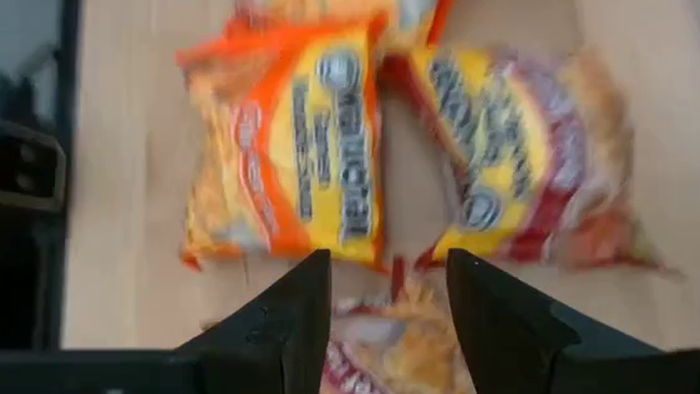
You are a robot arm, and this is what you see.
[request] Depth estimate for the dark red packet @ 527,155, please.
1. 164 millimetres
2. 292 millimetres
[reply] 1
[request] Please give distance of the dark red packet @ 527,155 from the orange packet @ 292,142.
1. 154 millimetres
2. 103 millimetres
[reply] 2
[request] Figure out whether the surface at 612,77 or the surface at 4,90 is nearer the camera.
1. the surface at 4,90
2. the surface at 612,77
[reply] 2
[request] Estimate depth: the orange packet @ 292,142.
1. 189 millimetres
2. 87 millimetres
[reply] 1
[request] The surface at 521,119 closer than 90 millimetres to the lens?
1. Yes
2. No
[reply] 2
